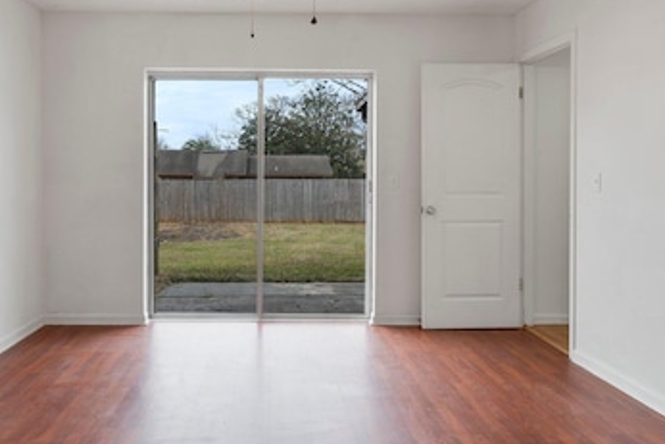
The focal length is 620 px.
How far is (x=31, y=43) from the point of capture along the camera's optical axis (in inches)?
179

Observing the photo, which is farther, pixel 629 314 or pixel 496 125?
pixel 496 125

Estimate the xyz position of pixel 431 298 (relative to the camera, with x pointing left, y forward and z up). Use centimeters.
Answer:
(-77, 508, -61)

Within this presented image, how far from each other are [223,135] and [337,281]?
162 cm

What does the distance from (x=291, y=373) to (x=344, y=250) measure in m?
1.84

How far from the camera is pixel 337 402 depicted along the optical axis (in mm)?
3353

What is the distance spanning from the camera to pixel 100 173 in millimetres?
4871

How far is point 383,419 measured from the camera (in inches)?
124

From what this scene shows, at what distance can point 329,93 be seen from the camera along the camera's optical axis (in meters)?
5.32

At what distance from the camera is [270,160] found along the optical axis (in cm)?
523

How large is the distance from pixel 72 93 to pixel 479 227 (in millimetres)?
3453

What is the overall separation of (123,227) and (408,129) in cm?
245

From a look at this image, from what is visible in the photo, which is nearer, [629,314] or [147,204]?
[629,314]

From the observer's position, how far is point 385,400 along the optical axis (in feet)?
11.2

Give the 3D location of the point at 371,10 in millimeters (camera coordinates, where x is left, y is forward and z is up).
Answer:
(-299, 4906, 1678)

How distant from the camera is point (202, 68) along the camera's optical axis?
16.2 feet

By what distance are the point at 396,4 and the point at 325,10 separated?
0.55 meters

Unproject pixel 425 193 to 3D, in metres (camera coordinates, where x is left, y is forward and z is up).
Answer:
(-0.73, 5.06, 0.24)

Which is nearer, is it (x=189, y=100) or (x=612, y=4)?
(x=612, y=4)

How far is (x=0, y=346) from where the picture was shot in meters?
4.09

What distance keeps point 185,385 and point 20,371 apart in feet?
3.55
